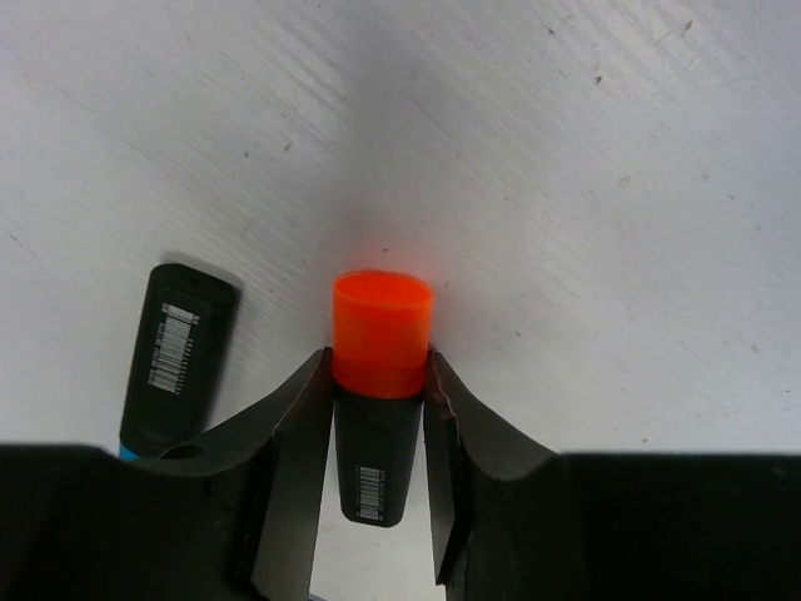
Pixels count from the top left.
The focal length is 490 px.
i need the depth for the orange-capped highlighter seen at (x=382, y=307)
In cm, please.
Approximately 12.1 centimetres

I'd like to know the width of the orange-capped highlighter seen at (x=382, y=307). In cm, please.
Approximately 1.9 centimetres

